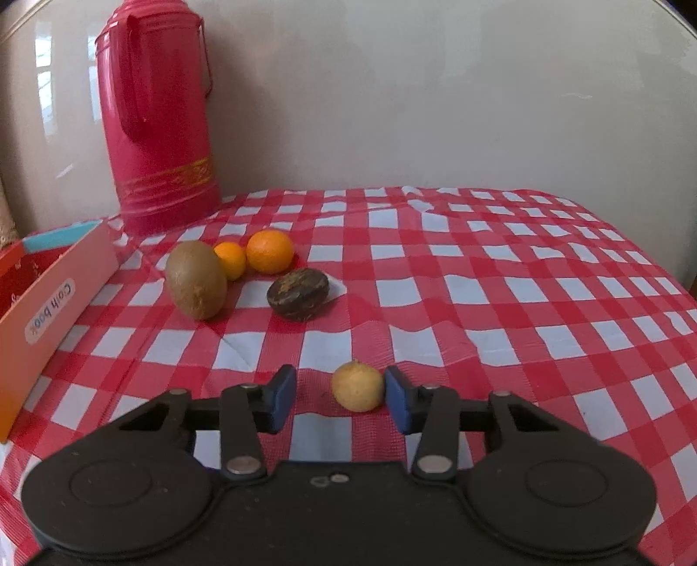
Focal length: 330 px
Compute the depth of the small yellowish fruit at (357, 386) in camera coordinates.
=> 14.7 centimeters
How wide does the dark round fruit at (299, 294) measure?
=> 4.2 centimeters
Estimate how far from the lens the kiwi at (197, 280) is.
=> 19.7 centimeters
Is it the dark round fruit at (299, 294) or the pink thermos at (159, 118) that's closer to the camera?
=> the dark round fruit
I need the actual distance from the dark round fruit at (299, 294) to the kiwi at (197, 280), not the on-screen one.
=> 6.8 centimeters
